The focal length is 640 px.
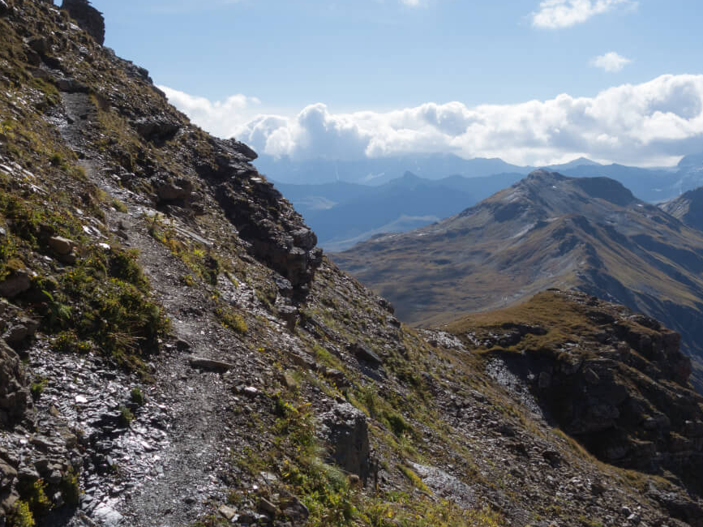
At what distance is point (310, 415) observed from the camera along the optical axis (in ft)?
69.5

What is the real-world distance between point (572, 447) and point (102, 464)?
185 ft

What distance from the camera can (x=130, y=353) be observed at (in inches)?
736

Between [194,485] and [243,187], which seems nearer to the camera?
[194,485]

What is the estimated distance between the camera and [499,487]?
39.7m

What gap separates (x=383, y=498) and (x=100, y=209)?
16.1m

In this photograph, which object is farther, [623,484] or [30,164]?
[623,484]

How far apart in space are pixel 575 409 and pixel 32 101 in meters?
63.7

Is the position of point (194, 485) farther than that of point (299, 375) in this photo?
No

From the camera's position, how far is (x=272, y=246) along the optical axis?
1890 inches

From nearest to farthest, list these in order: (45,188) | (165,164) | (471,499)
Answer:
(45,188), (471,499), (165,164)

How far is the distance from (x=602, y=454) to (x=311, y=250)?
128 ft

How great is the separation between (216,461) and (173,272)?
12.2 metres

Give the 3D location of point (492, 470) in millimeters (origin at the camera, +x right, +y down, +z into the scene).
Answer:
(8707, 12904, 42168)

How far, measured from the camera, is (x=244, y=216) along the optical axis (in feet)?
160

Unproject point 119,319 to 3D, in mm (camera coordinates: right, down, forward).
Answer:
(-7102, 1687, 19273)

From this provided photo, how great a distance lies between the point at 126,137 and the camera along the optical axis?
4069 cm

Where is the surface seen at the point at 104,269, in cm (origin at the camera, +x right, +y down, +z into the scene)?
(-822, 18, 2080)

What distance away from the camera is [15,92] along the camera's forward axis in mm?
34066

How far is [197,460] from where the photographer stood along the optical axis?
1598cm

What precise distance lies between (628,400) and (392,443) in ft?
165

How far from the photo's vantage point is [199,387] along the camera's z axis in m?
19.1

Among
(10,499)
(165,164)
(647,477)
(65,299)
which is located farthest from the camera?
(647,477)
